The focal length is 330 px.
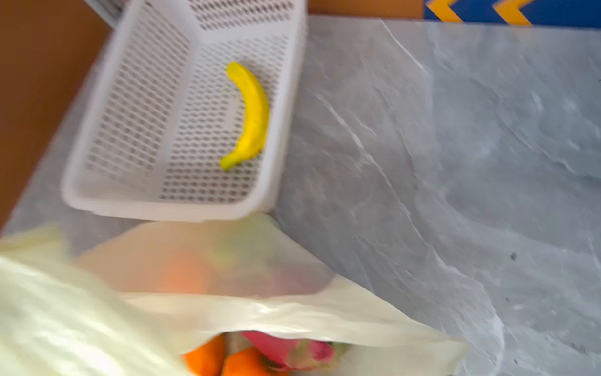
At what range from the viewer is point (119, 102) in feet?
1.538

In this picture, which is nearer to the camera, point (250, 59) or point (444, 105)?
point (444, 105)

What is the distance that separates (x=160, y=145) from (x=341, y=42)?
303 mm

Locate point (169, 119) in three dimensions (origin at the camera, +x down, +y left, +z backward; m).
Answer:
(-0.096, 0.200, -0.525)

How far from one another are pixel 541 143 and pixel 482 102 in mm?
77

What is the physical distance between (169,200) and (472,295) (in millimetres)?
401

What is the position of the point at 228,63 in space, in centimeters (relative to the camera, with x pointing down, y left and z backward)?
(-16.8, 10.4, -50.1)

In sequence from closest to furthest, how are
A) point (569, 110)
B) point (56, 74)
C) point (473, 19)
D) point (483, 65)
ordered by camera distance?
point (569, 110)
point (483, 65)
point (473, 19)
point (56, 74)

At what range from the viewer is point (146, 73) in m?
0.505

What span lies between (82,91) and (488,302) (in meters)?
0.728

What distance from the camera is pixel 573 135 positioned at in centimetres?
33.7

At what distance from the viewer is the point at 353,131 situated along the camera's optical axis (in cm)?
42.6

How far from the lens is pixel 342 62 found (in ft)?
1.545

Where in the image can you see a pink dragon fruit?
[295,348]

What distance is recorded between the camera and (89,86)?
2.105ft

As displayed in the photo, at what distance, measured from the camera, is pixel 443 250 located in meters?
0.338

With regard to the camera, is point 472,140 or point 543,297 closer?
point 543,297

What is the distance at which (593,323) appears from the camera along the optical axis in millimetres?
273
